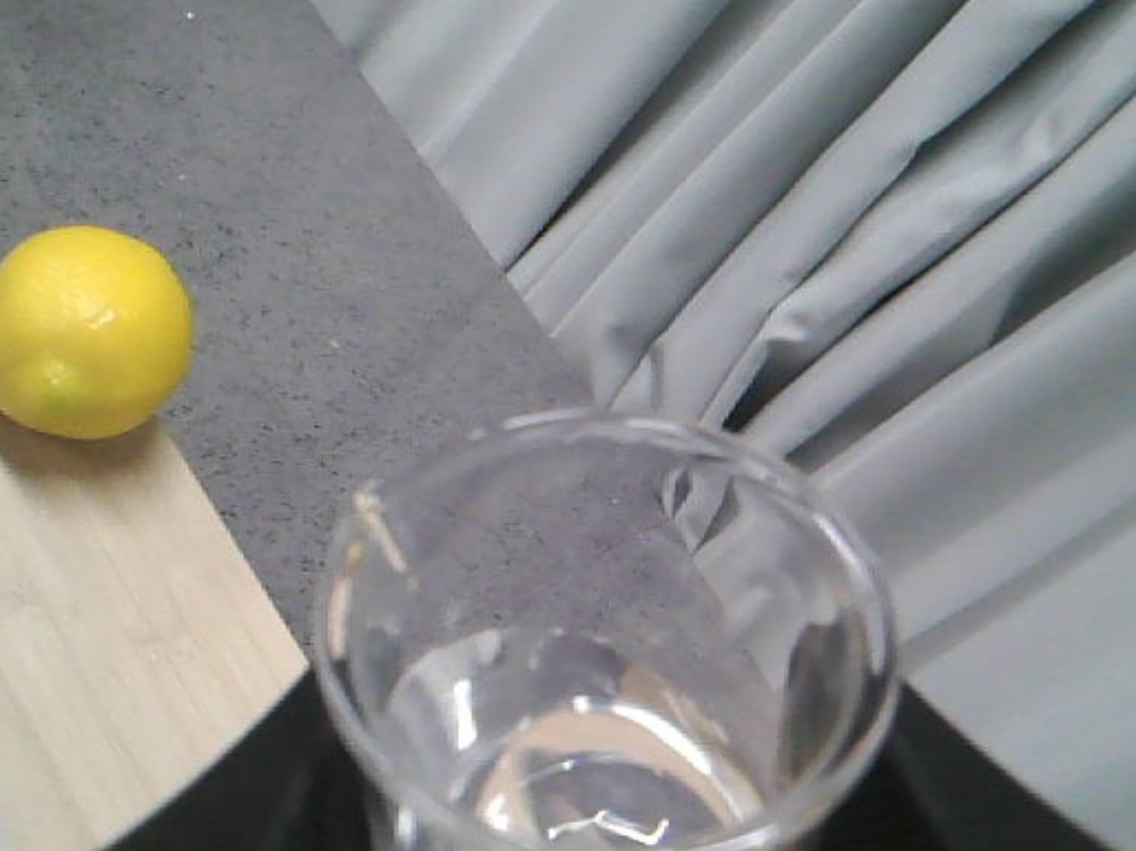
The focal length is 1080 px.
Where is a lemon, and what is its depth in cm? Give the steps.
Location: (83, 320)
Edge pixels: (80, 227), (80, 437)
Apparent size = 437 − 227 = 210 px
Real size ≈ 6.9 cm
Depth = focal length × real size ÷ apparent size = 1080 × 6.9 ÷ 210 = 35.5 cm
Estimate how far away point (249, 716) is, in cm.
35.9
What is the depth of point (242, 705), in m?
0.360
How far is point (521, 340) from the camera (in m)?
0.692
